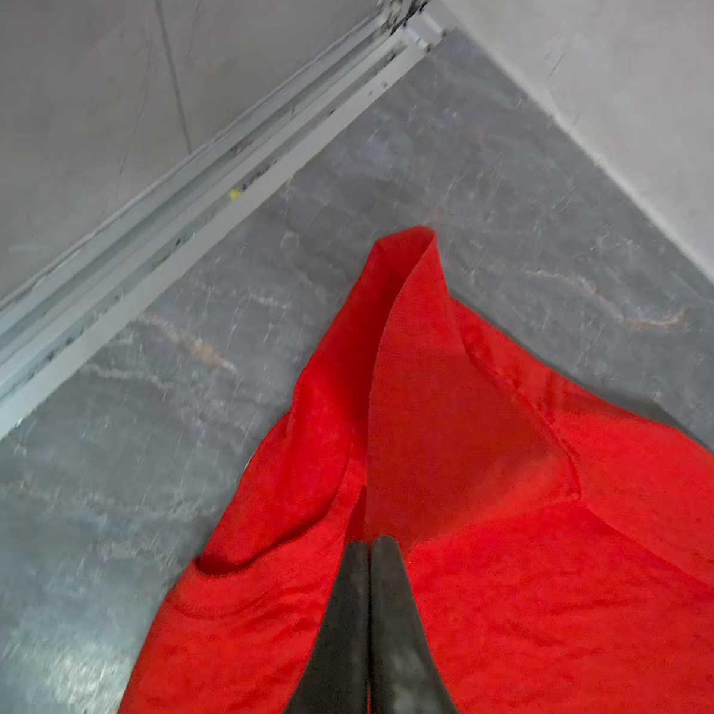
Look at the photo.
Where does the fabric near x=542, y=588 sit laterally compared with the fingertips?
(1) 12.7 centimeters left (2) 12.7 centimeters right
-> (2) 12.7 centimeters right
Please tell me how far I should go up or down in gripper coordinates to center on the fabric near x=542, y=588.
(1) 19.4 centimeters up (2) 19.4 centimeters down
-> (2) 19.4 centimeters down
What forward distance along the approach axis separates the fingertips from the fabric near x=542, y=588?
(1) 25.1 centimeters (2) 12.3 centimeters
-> (2) 12.3 centimeters
